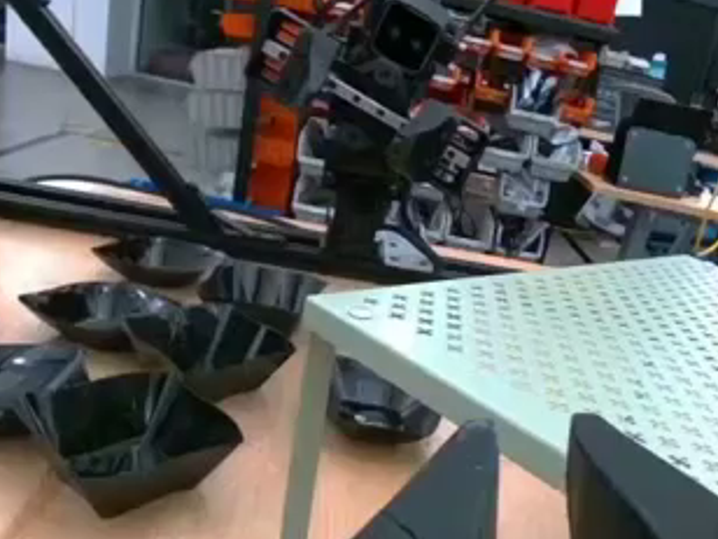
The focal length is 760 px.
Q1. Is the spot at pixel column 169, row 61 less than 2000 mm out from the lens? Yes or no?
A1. no

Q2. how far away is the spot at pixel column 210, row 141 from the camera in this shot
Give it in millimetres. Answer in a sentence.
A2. From where the picture was taken, the spot at pixel column 210, row 141 is about 2880 mm away.

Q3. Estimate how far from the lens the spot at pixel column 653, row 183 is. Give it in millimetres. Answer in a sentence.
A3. The z-distance from the camera to the spot at pixel column 653, row 183 is 2219 mm.

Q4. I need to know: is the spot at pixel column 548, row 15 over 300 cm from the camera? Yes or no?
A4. no

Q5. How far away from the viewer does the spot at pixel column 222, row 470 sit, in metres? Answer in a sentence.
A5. The z-distance from the camera to the spot at pixel column 222, row 470 is 0.407 m.

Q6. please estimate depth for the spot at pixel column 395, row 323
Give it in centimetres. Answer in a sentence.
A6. Seen from the camera, the spot at pixel column 395, row 323 lies at a depth of 27.6 cm.

